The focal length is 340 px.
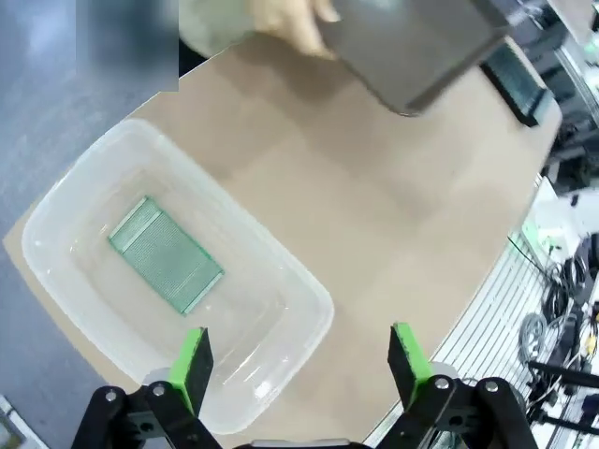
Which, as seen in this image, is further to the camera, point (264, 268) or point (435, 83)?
point (264, 268)

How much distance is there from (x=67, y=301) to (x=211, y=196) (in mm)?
197

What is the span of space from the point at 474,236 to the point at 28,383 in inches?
63.06

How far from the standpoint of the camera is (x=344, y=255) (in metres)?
0.485

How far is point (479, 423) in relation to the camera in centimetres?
8.4

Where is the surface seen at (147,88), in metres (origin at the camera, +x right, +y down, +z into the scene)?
(-0.639, -0.586, 1.229)

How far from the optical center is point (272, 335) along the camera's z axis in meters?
0.440

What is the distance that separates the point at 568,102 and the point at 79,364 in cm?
257.8

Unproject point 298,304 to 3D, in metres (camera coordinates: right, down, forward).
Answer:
(-0.003, 0.101, 0.443)

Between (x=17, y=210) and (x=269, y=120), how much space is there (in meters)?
1.227

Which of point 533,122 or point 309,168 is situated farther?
point 533,122

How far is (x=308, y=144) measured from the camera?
489 mm

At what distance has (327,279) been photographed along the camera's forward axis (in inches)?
18.63

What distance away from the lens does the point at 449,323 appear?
52.7 centimetres

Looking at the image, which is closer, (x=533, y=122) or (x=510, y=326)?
(x=533, y=122)

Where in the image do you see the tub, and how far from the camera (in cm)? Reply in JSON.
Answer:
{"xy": [281, 290], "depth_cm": 44.9}

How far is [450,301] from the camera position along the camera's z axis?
0.532m

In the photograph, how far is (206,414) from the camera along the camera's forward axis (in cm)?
33.0
